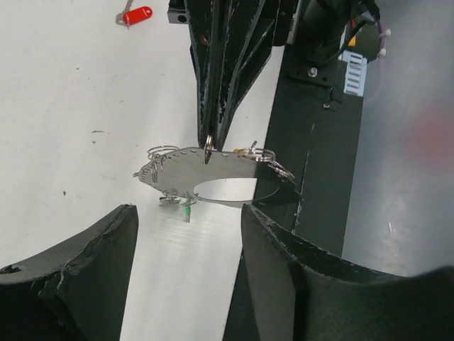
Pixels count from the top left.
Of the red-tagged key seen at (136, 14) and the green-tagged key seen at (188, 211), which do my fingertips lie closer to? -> The green-tagged key.
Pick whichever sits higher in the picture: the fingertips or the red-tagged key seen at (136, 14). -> The red-tagged key seen at (136, 14).
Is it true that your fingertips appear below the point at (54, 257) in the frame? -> No.
